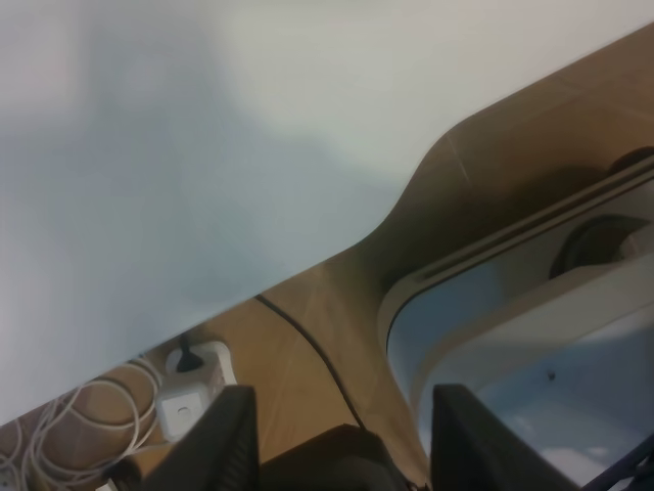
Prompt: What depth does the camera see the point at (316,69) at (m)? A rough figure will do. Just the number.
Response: 0.27

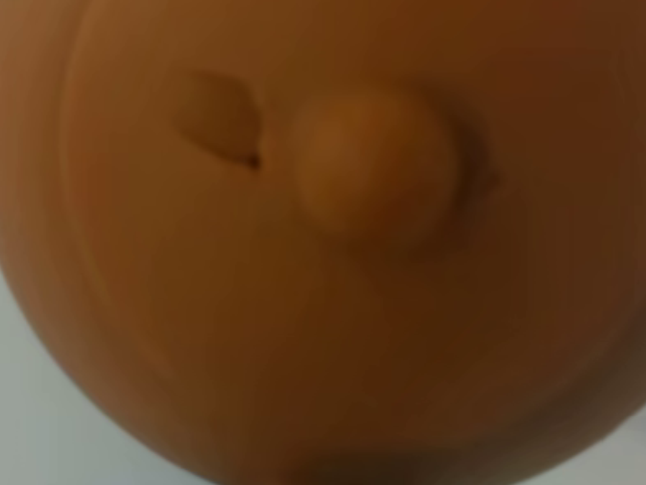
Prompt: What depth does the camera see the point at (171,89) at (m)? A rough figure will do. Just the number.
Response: 0.09

